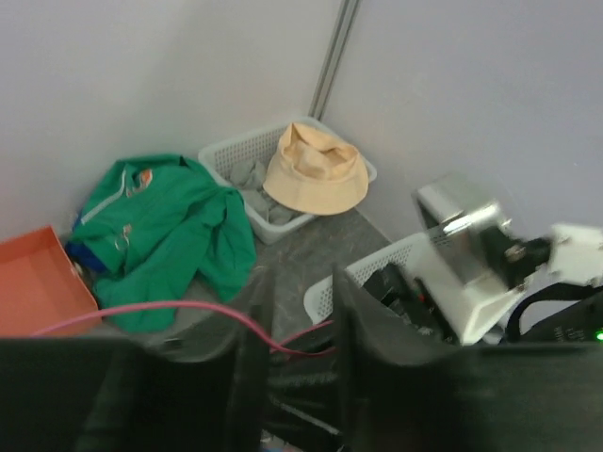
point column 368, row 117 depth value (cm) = 84.8
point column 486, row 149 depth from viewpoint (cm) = 67.9
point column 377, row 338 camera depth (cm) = 7.5
